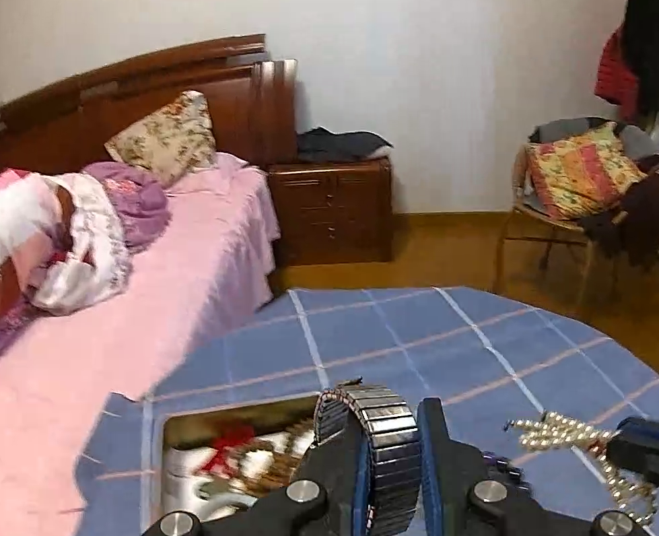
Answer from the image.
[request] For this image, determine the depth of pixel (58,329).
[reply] 78.1 centimetres
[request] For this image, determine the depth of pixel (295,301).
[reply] 52.3 centimetres
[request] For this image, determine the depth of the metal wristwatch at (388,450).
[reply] 9.6 centimetres
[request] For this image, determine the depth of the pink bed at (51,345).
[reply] 72.6 centimetres
